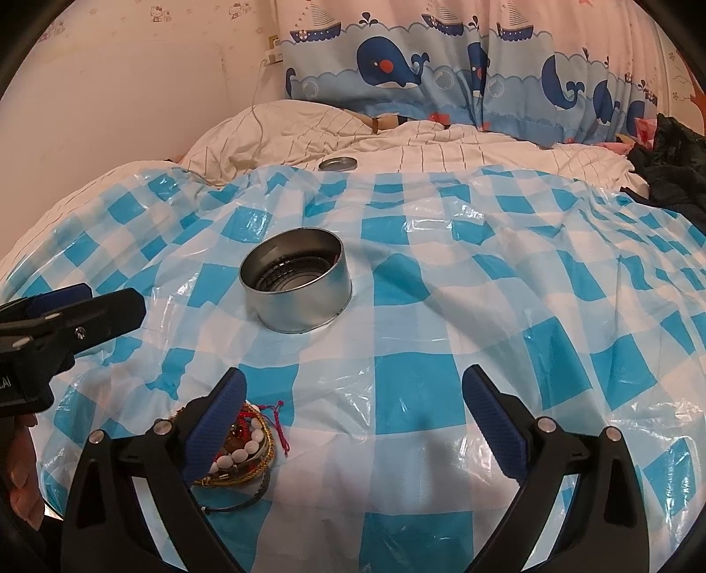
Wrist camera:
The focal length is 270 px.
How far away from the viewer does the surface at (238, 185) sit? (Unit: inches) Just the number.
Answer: 20.4
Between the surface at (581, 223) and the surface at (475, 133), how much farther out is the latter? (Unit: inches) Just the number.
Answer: 19.1
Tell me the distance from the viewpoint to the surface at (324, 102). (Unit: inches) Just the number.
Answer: 34.2
